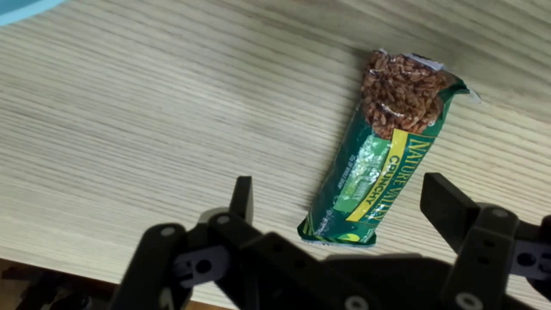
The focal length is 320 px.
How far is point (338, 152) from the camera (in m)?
0.186
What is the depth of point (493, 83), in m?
0.168
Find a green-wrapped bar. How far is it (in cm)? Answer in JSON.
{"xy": [375, 165], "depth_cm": 16.8}
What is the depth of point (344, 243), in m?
0.202
